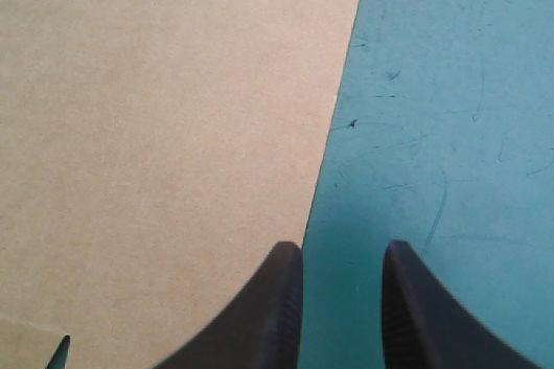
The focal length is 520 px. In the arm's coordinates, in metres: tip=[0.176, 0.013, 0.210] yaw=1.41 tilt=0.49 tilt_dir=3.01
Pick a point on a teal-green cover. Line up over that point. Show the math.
Teal-green cover: at (502, 125)
Going straight down, the gripper lands at: (338, 241)
Error right in the picture ≈ 0.083 m
Error up in the picture ≈ 0.061 m
Picture right, in the arm's axes = (cos(yaw), sin(yaw)) = (cos(1.41), sin(1.41)) = (0.160, 0.987)
Picture up, in the arm's axes = (-sin(yaw), cos(yaw)) = (-0.987, 0.160)
Move = error right × picture right + error up × picture up = 0.083 × (0.160, 0.987) + 0.061 × (-0.987, 0.160) = (-0.047, 0.092) m
New position = tip + move = (0.176, 0.013) + (-0.047, 0.092) = (0.129, 0.105) m
Length of the move = √((-0.047)² + 0.092²) = 0.103 m
Lined up to begin with (within 0.02 m)? 0.103 ≥ 0.02, so no
